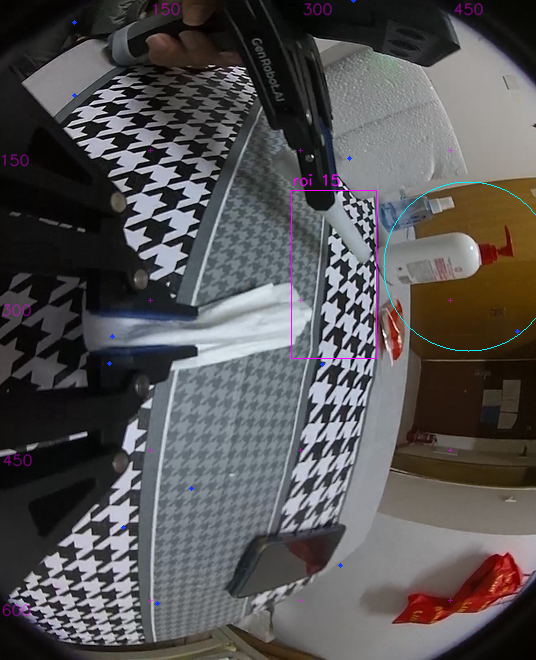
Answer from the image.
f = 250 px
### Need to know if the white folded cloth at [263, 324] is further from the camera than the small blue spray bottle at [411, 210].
nope

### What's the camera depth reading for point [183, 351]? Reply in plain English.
Estimated at 10.4 centimetres.

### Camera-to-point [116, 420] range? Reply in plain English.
Its depth is about 6.5 centimetres.

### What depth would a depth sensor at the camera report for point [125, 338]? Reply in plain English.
Maybe 9.7 centimetres.

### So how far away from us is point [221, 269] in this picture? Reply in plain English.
15.0 centimetres.

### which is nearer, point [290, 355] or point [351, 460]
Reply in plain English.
Point [290, 355] is the nearer one.

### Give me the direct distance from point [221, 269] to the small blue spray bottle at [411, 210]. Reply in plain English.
I get 33.7 centimetres.

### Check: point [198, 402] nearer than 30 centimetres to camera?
yep

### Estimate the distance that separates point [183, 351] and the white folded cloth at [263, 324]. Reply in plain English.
~5.2 centimetres

